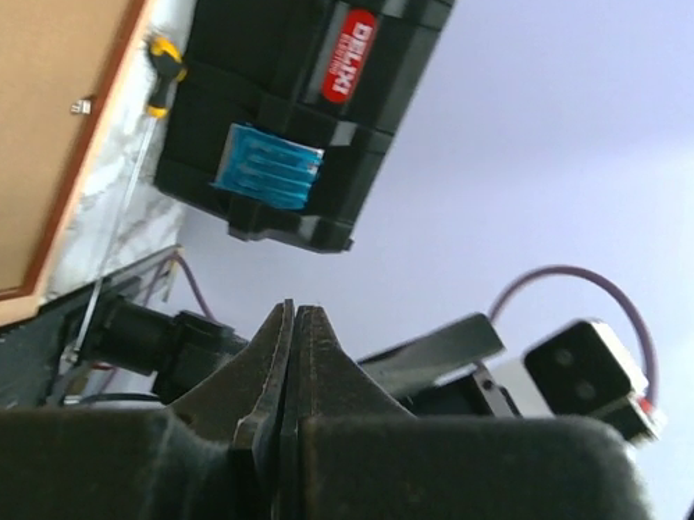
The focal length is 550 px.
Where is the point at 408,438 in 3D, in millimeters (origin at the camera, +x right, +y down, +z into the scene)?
(4, 11, 33)

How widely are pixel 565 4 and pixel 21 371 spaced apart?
2.780 feet

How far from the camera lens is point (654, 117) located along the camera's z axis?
0.847 metres

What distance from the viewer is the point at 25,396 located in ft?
1.286

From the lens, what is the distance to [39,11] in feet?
0.708

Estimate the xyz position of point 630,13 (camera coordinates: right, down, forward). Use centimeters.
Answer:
(42.8, -37.3, 82.2)

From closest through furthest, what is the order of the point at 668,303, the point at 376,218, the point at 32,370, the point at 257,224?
the point at 32,370 → the point at 257,224 → the point at 376,218 → the point at 668,303

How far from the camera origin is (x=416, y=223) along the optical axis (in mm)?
846

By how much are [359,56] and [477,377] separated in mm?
297

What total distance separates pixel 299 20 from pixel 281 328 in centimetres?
38.1

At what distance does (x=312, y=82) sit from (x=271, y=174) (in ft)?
0.294

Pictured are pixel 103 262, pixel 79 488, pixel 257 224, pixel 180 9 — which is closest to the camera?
pixel 79 488

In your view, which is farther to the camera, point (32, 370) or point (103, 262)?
point (103, 262)

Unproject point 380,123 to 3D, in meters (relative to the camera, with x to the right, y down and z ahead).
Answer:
(0.030, -0.123, 0.489)

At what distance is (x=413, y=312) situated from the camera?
2.859ft

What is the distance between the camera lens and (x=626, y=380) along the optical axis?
26.0 centimetres

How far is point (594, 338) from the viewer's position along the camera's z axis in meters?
0.267

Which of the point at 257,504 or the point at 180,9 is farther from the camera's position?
the point at 180,9

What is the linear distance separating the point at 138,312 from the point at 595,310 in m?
0.706

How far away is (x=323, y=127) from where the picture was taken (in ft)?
1.554

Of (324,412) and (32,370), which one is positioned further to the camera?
(32,370)

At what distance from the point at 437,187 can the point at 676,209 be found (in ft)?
1.256

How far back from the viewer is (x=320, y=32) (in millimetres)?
436
